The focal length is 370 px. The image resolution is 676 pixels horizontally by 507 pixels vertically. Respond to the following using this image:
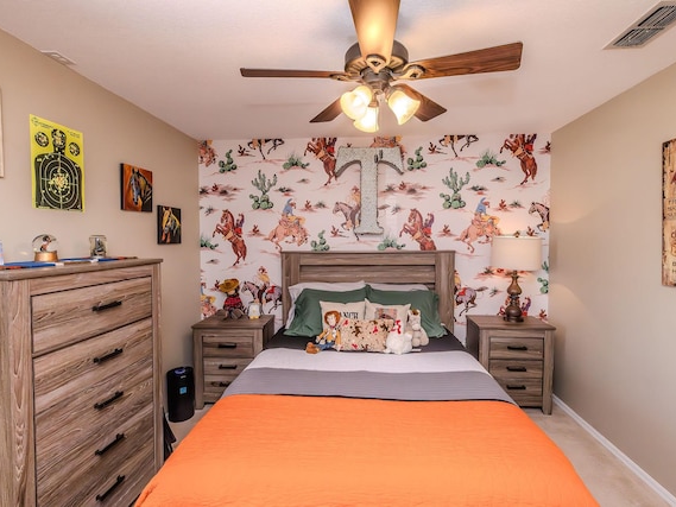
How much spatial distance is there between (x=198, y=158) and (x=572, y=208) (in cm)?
337

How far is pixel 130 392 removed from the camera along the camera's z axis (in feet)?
6.19

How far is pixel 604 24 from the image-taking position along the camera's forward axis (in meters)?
1.57

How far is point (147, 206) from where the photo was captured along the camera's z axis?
279cm

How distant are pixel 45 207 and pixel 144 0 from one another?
45.3 inches

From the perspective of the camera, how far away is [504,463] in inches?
49.0

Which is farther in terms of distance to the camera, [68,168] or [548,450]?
[68,168]

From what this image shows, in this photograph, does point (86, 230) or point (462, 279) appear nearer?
point (86, 230)

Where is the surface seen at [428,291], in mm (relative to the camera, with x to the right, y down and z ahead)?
(781, 327, 3110)

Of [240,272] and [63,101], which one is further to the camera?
[240,272]

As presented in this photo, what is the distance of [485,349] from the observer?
2.94 metres

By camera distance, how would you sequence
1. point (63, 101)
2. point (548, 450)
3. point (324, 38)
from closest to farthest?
point (548, 450), point (324, 38), point (63, 101)

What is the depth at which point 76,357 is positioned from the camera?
1.57 metres

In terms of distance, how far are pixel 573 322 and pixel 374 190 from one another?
2.03 meters

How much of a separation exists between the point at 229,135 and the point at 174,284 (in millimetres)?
1428

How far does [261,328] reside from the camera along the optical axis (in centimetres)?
307

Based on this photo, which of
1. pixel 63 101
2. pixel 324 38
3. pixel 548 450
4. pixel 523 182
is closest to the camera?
pixel 548 450

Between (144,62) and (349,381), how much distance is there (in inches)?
80.1

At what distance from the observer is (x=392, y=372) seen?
2090 millimetres

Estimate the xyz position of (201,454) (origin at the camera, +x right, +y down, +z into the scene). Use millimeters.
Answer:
(-490, 725, 1348)

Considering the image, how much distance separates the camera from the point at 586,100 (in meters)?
2.46

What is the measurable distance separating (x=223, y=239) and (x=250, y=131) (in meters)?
1.05

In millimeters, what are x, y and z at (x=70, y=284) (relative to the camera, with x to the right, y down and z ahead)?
(-1081, 125, 1540)
